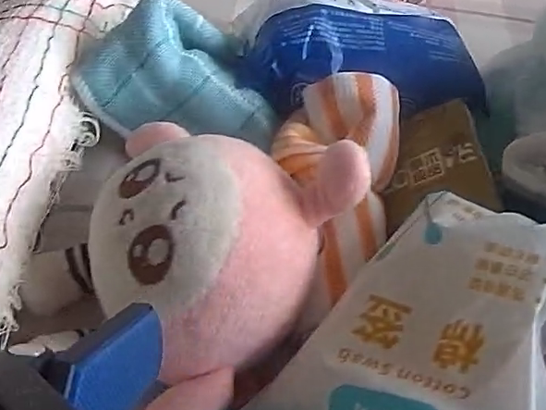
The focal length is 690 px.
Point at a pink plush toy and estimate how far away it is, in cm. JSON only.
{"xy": [200, 232], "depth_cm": 22.8}
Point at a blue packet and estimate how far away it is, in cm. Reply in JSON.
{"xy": [303, 31], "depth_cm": 34.1}
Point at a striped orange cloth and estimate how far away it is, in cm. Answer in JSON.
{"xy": [354, 107], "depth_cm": 31.7}
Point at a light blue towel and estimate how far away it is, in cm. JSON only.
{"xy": [164, 66], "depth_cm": 31.8}
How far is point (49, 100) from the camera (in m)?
0.29
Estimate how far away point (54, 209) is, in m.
0.31
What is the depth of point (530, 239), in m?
0.23
